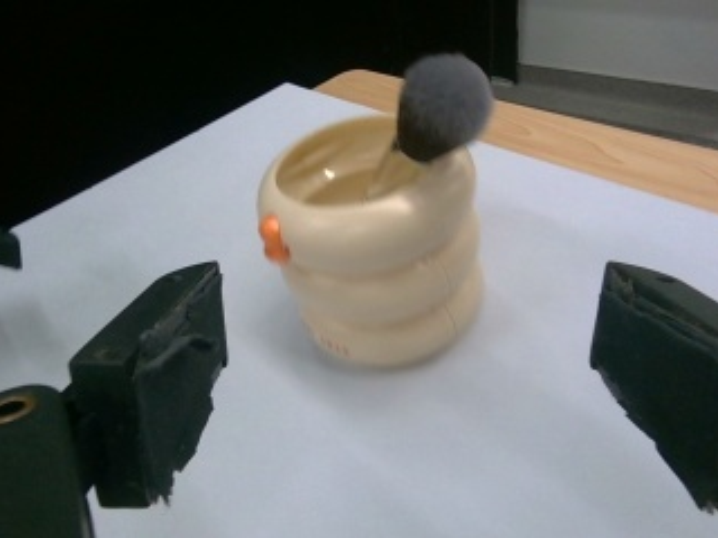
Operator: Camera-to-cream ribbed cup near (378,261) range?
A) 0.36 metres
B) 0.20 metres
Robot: B
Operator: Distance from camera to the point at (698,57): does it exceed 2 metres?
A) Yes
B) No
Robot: B
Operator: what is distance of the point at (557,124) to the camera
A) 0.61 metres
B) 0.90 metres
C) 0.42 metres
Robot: C
